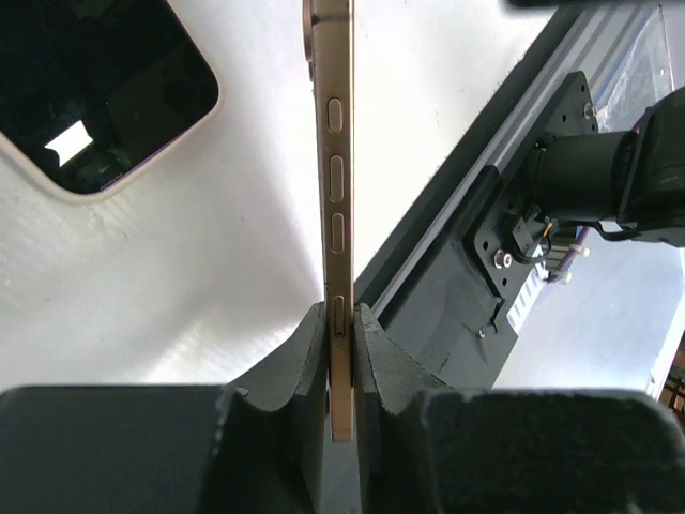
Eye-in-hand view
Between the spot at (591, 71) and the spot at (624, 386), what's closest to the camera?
The spot at (591, 71), I think.
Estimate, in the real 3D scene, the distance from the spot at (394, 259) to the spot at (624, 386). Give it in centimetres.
About 47.6 centimetres, straight-line.
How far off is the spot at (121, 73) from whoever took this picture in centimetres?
14.0 centimetres, roughly.
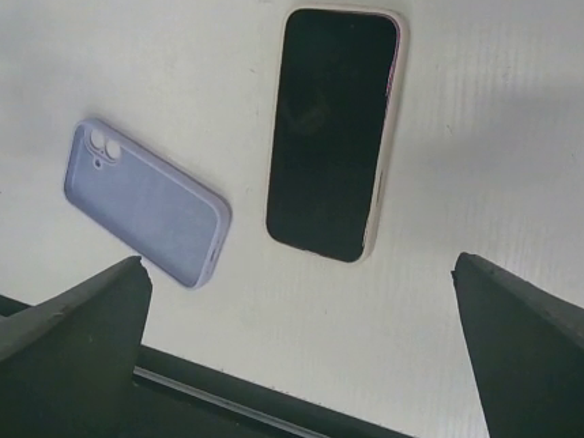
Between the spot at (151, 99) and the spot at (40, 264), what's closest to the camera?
The spot at (151, 99), I think.
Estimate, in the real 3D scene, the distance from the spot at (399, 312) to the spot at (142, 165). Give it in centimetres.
About 21.6 centimetres, straight-line.
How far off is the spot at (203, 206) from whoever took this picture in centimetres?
38.1 centimetres, roughly.
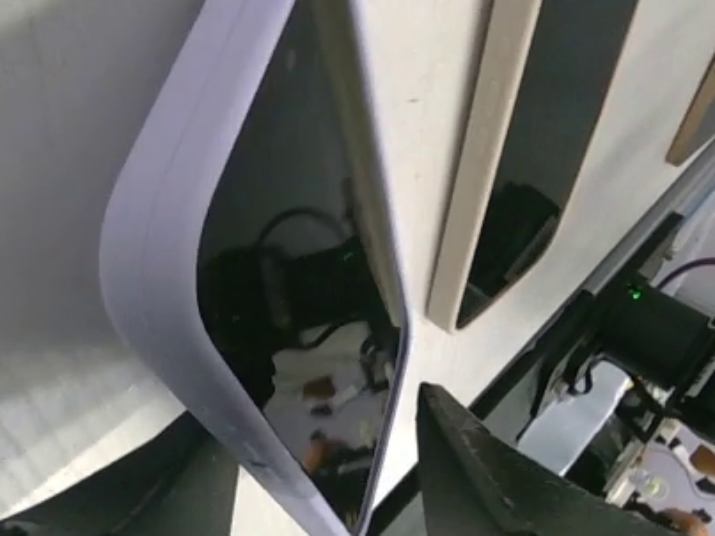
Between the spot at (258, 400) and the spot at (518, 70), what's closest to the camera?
The spot at (258, 400), I think.
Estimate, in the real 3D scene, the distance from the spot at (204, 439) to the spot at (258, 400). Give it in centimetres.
About 1.1 centimetres, straight-line.
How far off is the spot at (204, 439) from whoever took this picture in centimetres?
10.9 centimetres, roughly.
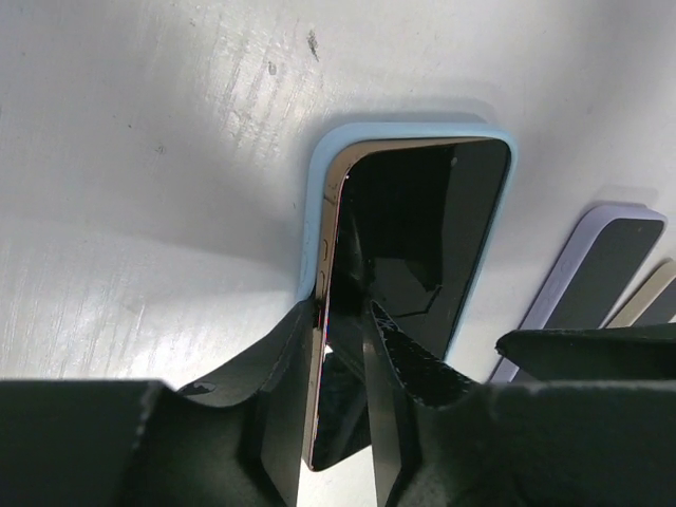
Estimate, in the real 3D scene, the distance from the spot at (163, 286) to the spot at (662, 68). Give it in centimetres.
About 23.5 centimetres, straight-line.
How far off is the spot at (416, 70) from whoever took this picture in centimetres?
13.4 centimetres, roughly.
